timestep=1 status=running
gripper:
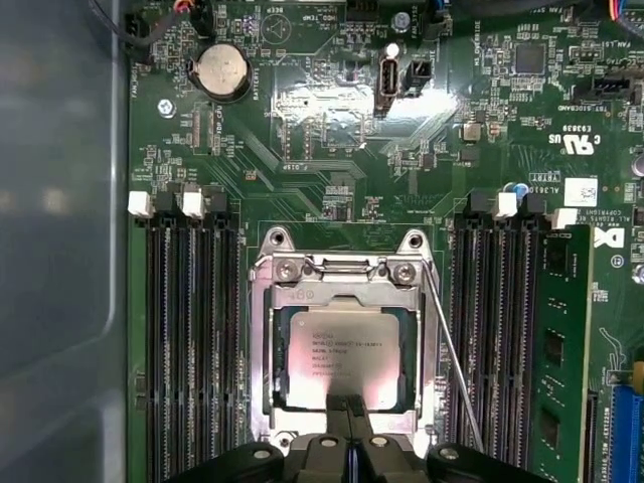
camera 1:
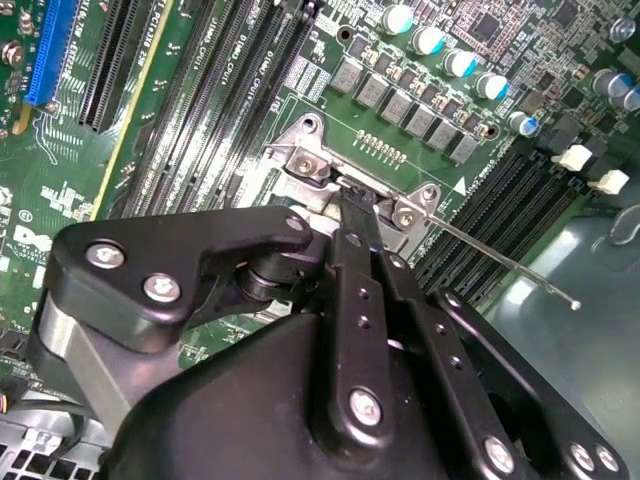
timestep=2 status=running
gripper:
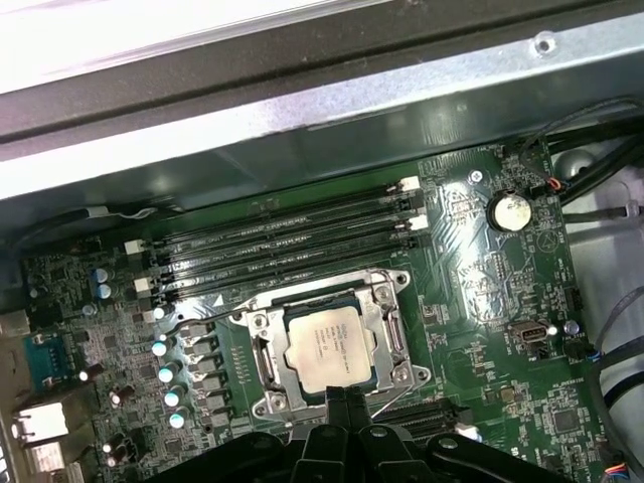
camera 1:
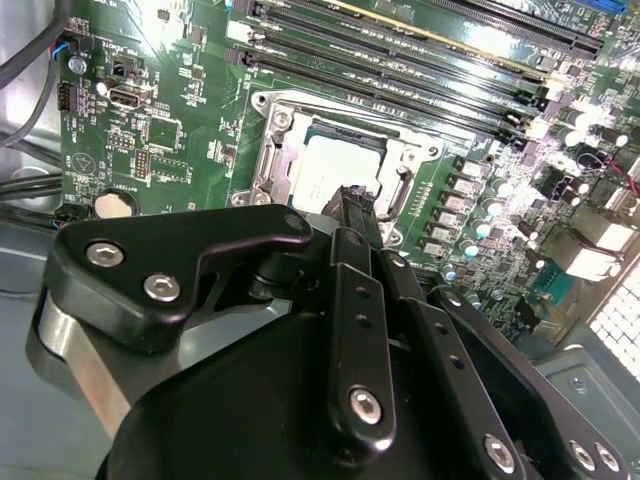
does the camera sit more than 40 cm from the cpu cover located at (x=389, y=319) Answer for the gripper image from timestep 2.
no
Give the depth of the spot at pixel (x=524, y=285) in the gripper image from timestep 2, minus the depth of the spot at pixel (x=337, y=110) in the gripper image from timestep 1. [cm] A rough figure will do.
6 cm
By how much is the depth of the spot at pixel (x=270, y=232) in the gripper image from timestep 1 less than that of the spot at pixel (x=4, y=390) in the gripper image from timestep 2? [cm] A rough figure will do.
3 cm
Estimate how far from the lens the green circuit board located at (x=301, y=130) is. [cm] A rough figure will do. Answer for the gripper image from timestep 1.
roughly 16 cm
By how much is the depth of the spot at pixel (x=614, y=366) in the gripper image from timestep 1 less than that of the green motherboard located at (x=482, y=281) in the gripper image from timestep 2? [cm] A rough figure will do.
6 cm
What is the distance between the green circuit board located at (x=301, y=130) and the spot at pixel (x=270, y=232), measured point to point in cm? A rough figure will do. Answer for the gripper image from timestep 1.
roughly 4 cm
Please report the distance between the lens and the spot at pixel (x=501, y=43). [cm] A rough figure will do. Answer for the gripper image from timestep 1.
roughly 16 cm
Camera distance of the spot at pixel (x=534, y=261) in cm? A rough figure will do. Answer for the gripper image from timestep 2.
roughly 22 cm
